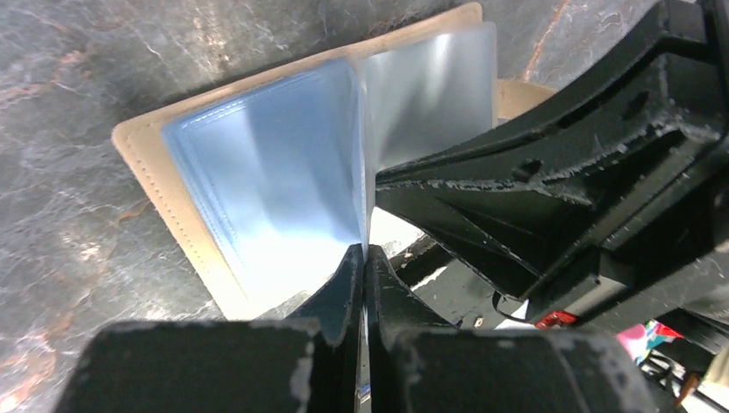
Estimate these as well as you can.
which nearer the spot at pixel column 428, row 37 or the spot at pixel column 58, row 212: The spot at pixel column 58, row 212.
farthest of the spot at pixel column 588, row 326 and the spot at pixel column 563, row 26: The spot at pixel column 563, row 26.
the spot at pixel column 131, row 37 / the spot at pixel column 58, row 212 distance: 6.0 centimeters.
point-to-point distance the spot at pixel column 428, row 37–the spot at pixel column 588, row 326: 13.2 centimeters.
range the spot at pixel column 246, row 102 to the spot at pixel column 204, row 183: 3.4 centimeters.
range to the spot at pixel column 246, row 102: 13.8 centimeters.
